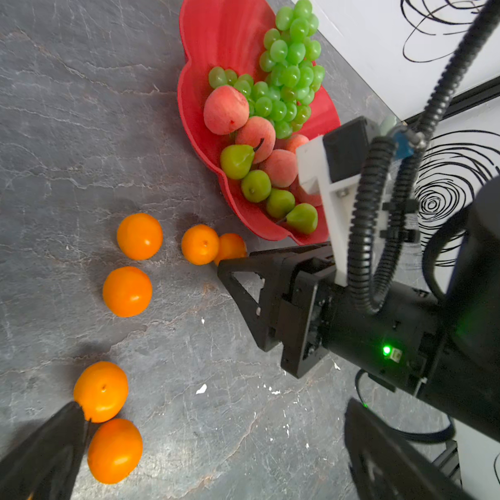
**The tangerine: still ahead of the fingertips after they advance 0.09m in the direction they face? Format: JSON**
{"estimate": false}

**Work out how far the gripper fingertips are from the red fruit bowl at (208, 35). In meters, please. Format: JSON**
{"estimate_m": 0.310}

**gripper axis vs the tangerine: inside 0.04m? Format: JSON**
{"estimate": false}

